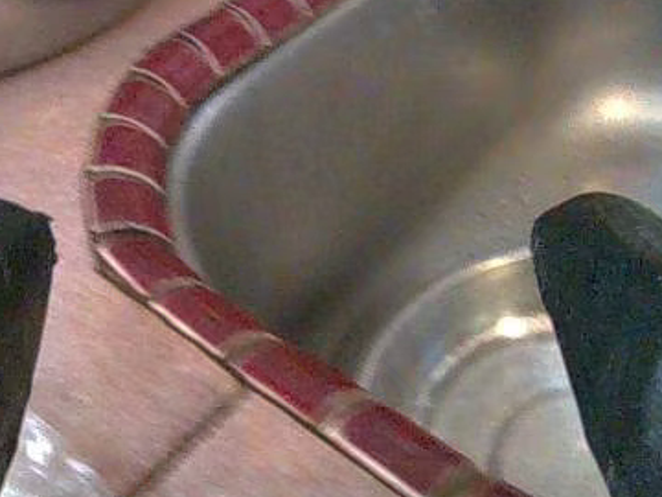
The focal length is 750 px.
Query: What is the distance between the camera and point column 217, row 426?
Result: Point column 217, row 426 sits 10.9 centimeters from the camera.
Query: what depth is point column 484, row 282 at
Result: The range from the camera to point column 484, row 282 is 29.6 centimeters.
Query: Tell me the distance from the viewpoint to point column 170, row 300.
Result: From the lens, point column 170, row 300 is about 12.8 centimeters away.
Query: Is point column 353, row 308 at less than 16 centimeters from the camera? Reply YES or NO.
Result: NO.
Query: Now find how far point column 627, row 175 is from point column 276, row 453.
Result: Straight-line distance, point column 276, row 453 to point column 627, row 175: 29.2 centimeters.
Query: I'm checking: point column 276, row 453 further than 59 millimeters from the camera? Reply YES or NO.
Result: YES.
